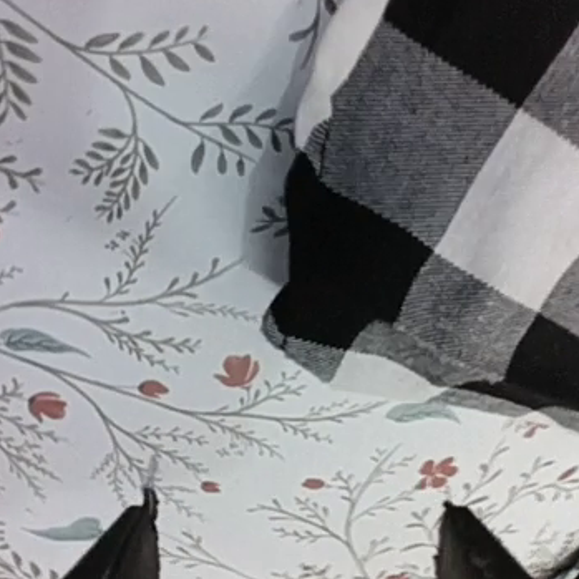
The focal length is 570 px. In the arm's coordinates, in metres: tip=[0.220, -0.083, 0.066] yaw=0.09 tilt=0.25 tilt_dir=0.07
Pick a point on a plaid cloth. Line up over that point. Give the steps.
Plaid cloth: at (561, 201)
Where the gripper would land: (237, 332)
Gap right in the image ≈ 0.076 m
Gap up in the image ≈ 0.042 m
Image right, in the arm's axes = (cos(yaw), sin(yaw)) = (cos(0.09), sin(0.09)) = (0.996, 0.090)
Image up, in the arm's axes = (-sin(yaw), cos(yaw)) = (-0.090, 0.996)
Move = gap right × image right + gap up × image up = 0.076 × (0.996, 0.090) + 0.042 × (-0.090, 0.996) = (0.072, 0.049) m
Goal = tip + move = (0.220, -0.083) + (0.072, 0.049) = (0.292, -0.034) m
Distance to move = √(0.072² + 0.049²) = 0.087 m
Lined up to begin with (within 0.02 m)? 0.087 ≥ 0.02, so no
